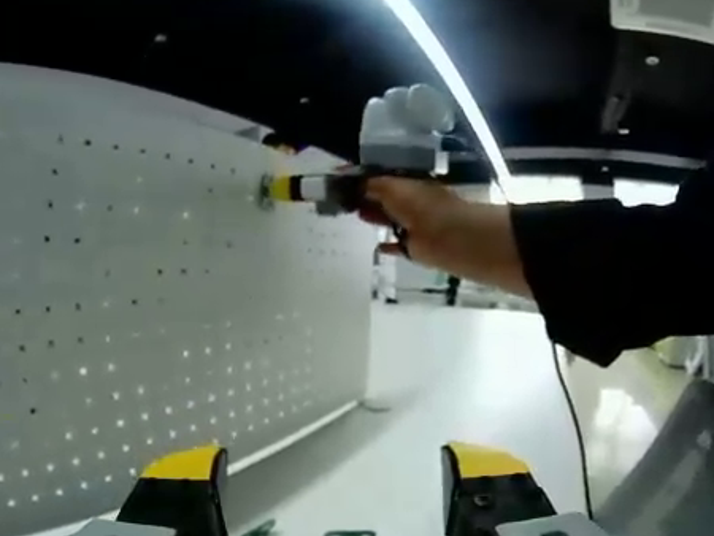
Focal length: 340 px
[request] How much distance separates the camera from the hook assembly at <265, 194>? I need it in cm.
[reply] 36.1 centimetres
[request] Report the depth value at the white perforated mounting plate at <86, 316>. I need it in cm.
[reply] 19.5 centimetres
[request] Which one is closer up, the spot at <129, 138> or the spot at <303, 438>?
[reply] the spot at <129, 138>
